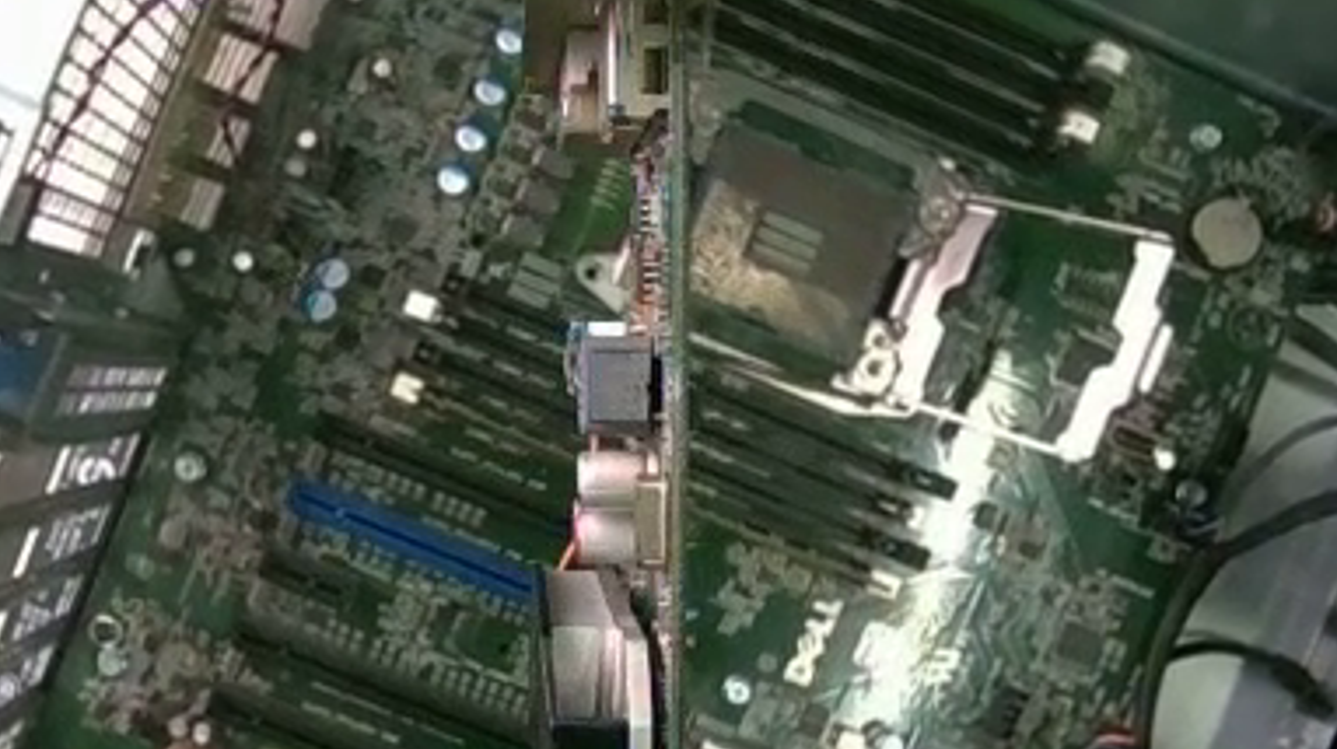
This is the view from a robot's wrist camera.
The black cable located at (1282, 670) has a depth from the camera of 40.4 centimeters.
